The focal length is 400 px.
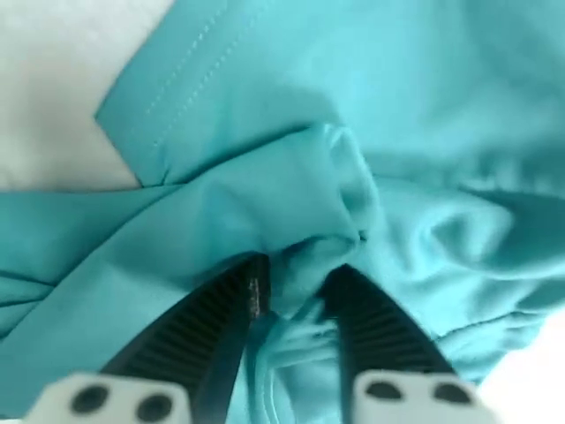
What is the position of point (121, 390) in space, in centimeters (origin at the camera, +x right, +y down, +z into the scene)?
(-3.1, 3.3, 7.3)

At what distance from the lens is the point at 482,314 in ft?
0.453

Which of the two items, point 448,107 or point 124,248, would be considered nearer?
point 448,107

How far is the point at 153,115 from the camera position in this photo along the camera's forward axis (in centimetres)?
11.1

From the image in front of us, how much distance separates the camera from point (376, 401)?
0.072m

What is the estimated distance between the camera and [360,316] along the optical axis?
0.102 m

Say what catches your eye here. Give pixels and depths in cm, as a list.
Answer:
- teal shirt [371, 106]: 10.7 cm

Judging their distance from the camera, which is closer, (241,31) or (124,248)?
(241,31)

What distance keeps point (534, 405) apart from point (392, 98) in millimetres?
159

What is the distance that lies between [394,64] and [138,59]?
6.5 cm

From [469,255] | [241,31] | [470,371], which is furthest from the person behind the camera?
[470,371]

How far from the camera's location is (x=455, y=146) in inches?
4.38

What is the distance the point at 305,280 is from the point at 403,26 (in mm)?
77

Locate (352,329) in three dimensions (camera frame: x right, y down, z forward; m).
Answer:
(0.015, 0.029, 0.098)

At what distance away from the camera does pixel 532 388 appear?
0.170m

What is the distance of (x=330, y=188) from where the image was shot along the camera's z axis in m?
0.114

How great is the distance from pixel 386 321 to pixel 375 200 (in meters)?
0.036

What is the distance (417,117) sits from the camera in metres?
0.108
